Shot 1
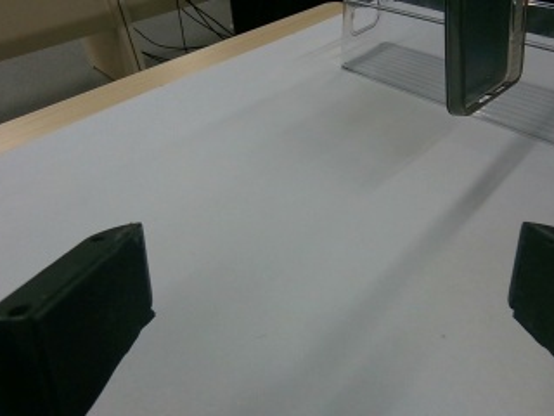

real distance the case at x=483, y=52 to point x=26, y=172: 0.342 m.
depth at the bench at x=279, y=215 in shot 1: 0.261 m.
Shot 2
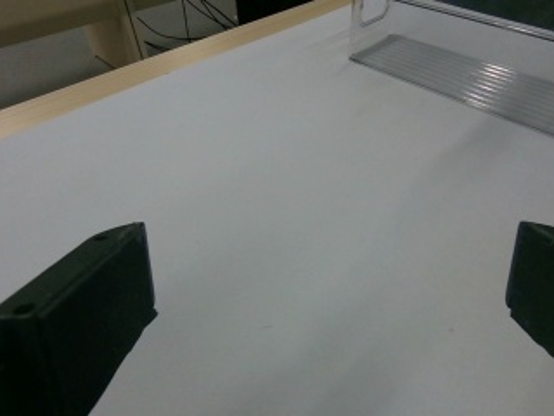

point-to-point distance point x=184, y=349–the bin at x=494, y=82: 0.356 m.
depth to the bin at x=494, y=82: 0.348 m.
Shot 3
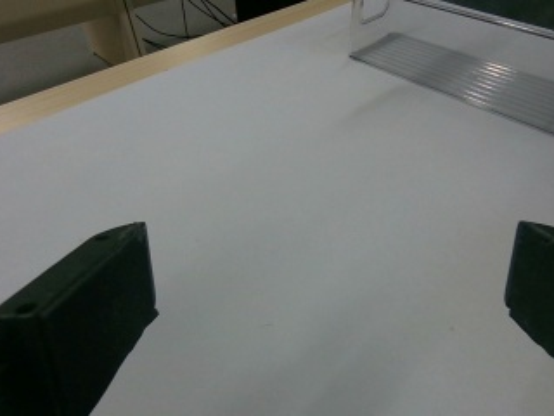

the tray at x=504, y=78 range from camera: 0.347 m.
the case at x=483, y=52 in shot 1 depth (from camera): 0.212 m.
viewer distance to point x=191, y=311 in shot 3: 0.203 m.
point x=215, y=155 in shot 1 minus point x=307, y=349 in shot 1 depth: 0.121 m.
